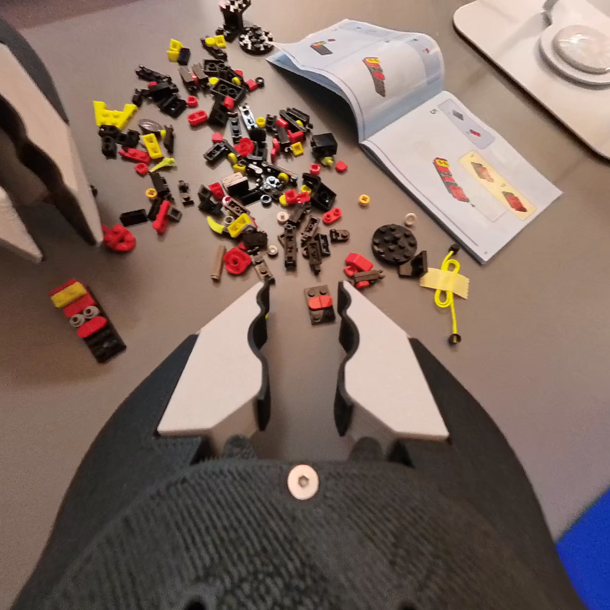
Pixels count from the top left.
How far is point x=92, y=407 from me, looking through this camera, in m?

Close to 0.145 meters.

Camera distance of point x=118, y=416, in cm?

Somewhere near 6.5 centimeters.

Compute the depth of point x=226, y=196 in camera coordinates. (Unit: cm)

It's 18.6 centimeters away.

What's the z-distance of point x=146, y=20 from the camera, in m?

About 0.235 meters from the camera.

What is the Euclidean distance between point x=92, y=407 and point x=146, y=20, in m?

Straight line: 0.333 meters.

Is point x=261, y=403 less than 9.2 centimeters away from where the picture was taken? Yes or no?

yes

